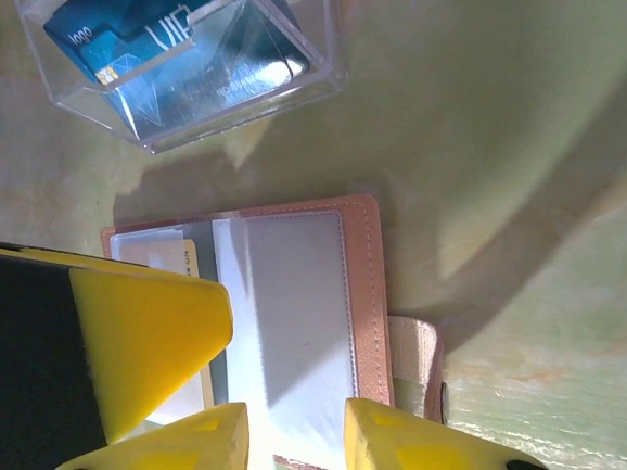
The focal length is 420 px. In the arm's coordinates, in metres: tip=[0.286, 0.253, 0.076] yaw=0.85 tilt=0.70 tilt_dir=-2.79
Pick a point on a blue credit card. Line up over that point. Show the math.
Blue credit card: pixel (238, 56)
Going straight down, the gripper lands at: (403, 343)
Gap right in the picture ≈ -0.046 m
Gap up in the picture ≈ 0.096 m
Picture right, in the arm's axes = (cos(yaw), sin(yaw)) = (cos(0.85), sin(0.85)) = (0.660, 0.751)
Picture up, in the arm's axes = (-sin(yaw), cos(yaw)) = (-0.751, 0.660)
Move = gap right × picture right + gap up × picture up = -0.046 × (0.660, 0.751) + 0.096 × (-0.751, 0.660) = (-0.102, 0.029) m
Target = tip + move = (0.286, 0.253) + (-0.102, 0.029) = (0.184, 0.282) m
Distance to move = √((-0.102)² + 0.029²) = 0.106 m
Lined up before moving (within 0.02 m)? 0.106 ≥ 0.02, so no
